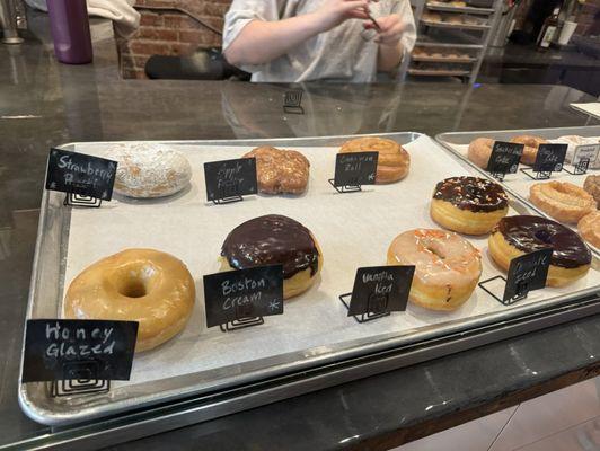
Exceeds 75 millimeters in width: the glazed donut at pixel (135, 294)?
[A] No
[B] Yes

[B]

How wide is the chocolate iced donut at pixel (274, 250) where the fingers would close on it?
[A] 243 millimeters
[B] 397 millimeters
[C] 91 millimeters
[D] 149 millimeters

[C]

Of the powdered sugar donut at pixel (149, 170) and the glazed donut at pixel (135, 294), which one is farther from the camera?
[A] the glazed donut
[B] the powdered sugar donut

[B]

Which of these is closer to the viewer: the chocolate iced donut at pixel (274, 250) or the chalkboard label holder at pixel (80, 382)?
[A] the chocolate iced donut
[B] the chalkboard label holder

[B]

